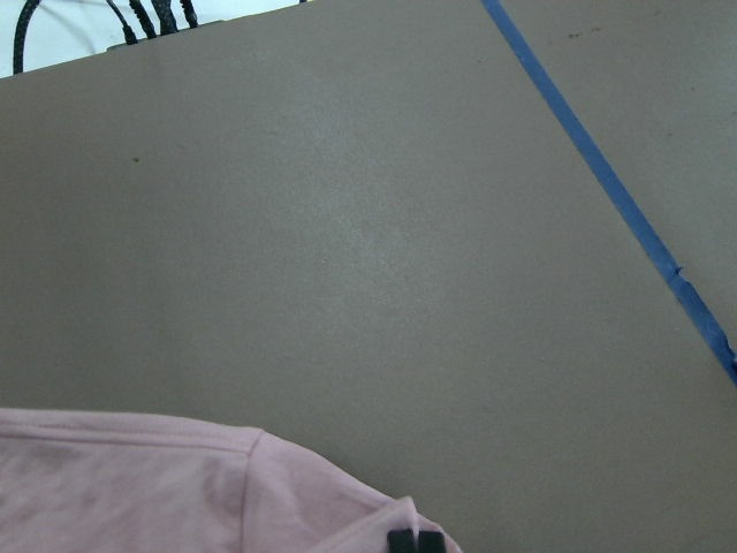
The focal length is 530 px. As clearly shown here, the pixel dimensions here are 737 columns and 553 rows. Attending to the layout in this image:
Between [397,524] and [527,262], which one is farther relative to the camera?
[527,262]

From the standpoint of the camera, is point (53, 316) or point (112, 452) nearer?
point (112, 452)

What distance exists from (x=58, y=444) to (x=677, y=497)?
239 mm

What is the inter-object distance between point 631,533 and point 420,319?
113 millimetres

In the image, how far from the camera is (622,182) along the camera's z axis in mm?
266

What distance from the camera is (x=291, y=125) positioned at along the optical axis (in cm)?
27.6

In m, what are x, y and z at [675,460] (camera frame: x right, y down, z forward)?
(0.120, 0.073, 0.209)

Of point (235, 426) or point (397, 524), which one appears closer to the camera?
point (397, 524)

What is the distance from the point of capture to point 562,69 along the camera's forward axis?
29.8cm

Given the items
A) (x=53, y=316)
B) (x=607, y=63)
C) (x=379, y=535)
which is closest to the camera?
(x=379, y=535)

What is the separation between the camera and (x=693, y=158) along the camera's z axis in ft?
0.899

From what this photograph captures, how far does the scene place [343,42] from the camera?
303mm

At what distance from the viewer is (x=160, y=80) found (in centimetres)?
28.7

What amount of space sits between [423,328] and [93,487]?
141mm

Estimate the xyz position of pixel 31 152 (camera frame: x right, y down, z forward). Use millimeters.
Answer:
(-168, -61, 264)

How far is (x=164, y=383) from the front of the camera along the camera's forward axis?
0.710ft

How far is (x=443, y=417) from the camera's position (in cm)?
21.4

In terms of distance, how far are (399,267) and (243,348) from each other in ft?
0.252

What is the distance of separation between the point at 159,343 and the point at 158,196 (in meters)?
0.075

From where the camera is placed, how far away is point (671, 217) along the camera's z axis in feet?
0.846

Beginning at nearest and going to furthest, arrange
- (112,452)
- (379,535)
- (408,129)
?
(379,535) < (112,452) < (408,129)

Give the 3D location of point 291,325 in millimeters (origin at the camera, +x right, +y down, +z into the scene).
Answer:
(-34, 22, 229)

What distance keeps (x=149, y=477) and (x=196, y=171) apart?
0.142 metres
